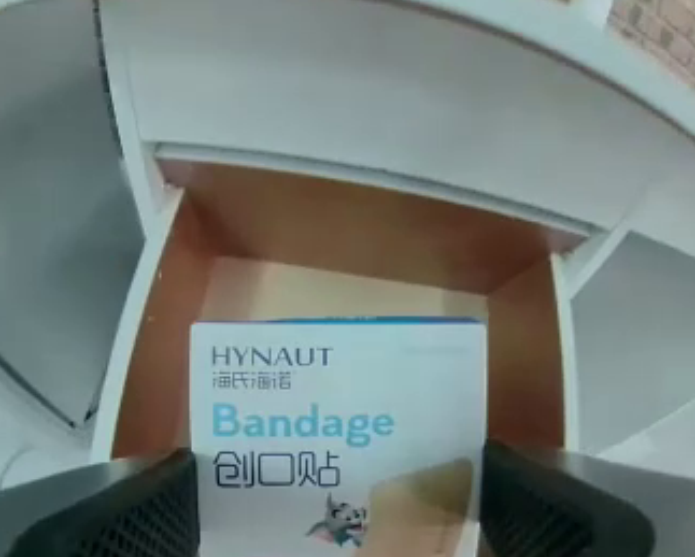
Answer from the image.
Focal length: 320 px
What is the distance between the camera and the spot at <313, 175>? Report lengths in mm.
=> 176
What is the distance between the camera and the spot at <164, 97>? Report lengths in mm.
=> 134
What is the distance between the camera and the spot at <571, 155>? Report lengths in mm.
=> 147
What is the distance between the camera and the spot at <50, 213>? Report lengths in mm.
=> 392
What is the distance between the camera and the spot at <308, 127>? Report lengths in mm.
=> 149
What is the distance between the camera and the spot at <229, 452>? Report lengths in mm.
=> 71
How far does the spot at <547, 504> lie from the point of view of this shot? Report lengths in mm.
=> 50
